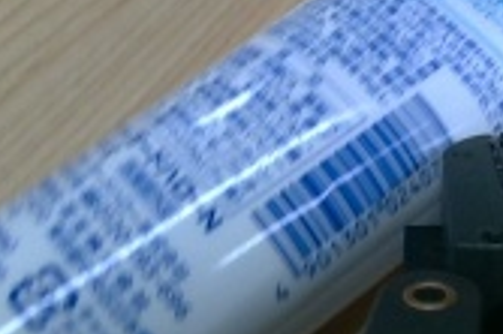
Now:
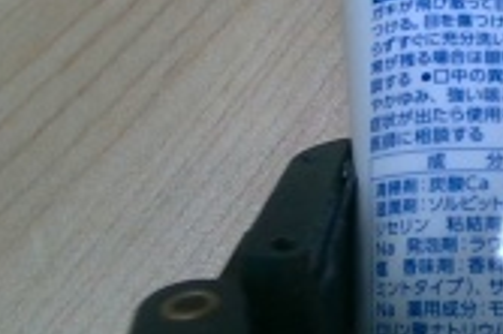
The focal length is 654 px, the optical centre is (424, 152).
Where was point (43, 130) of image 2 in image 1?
out of view
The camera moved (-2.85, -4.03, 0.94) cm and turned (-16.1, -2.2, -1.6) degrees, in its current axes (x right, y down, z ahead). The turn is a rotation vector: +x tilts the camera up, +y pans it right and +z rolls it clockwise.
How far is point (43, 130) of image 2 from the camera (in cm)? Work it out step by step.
In image 1: out of view, so can't triangulate
Depth by eye ≈ 11.1 cm
